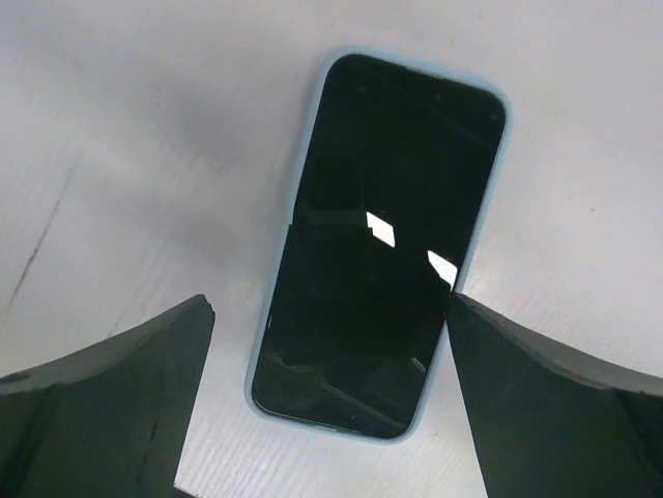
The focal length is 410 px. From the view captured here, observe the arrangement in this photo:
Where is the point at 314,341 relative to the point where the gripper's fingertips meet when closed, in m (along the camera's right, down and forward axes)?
(-0.006, 0.018, 0.018)

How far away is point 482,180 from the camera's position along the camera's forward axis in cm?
15.7

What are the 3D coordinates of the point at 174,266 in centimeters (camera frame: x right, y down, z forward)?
(-6.4, 0.5, 16.4)

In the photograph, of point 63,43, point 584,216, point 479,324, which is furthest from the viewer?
point 584,216

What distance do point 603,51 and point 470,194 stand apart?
7.8 cm

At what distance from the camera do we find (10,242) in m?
0.159

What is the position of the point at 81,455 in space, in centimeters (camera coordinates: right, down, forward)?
(-4.5, 3.6, 7.2)

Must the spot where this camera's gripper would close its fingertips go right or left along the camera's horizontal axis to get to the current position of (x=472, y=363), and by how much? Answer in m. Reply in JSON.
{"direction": "right", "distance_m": 0.044}

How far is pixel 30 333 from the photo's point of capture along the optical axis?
166 mm

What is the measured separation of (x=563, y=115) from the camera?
16.2 cm

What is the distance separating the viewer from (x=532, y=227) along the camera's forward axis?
16.9 cm

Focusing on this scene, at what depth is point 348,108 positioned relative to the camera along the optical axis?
0.148 metres

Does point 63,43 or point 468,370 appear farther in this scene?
point 63,43

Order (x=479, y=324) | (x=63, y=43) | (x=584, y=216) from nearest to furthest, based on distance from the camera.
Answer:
1. (x=479, y=324)
2. (x=63, y=43)
3. (x=584, y=216)

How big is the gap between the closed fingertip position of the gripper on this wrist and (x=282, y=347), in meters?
0.033

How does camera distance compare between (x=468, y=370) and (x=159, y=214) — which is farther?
(x=159, y=214)

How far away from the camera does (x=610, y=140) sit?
16.5cm

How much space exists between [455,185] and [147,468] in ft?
0.445

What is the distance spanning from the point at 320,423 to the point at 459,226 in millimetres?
101

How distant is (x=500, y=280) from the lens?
0.173 m

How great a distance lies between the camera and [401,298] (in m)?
0.166

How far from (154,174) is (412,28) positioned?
114mm

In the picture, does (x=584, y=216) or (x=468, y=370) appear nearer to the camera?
(x=468, y=370)

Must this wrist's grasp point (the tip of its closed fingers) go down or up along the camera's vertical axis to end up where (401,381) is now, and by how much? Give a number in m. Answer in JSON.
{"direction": "down", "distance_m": 0.036}

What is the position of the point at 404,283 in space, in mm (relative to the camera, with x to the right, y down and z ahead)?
(29, 12, 165)

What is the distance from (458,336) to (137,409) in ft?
0.319

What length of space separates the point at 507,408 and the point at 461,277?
0.074 meters
